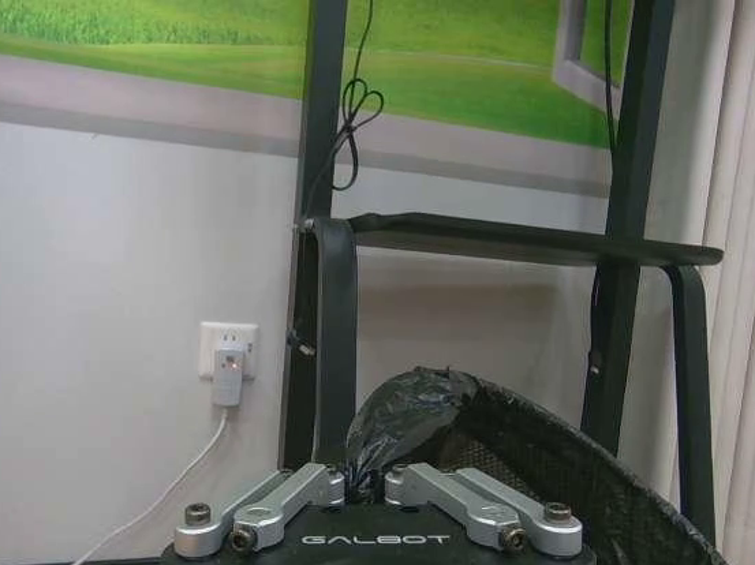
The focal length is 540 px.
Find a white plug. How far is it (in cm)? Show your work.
Position in the image: (227, 358)
Edge pixels: (226, 406), (230, 349)
Size in the image = √((230 - 226)² + (406 - 349)²) = 57 px
Physical size ≈ 8.6 cm
Distance = focal length · physical size / size in the image = 540 · 8.6 / 57 = 81.5 cm
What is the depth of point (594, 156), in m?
0.951
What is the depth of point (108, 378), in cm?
79.2
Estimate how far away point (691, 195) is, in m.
0.850
